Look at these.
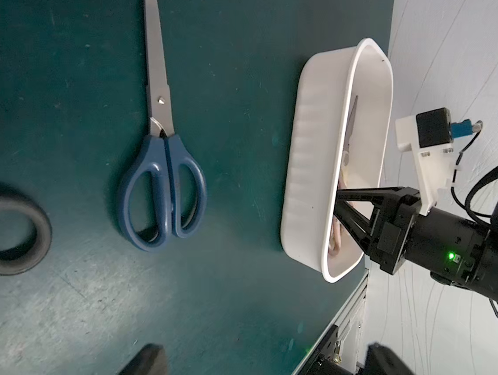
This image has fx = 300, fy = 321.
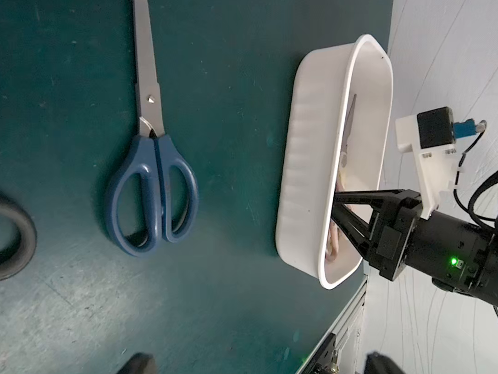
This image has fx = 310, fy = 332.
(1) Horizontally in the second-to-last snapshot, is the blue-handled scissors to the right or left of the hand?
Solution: Left
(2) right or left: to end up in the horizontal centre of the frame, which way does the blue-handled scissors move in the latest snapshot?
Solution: Right
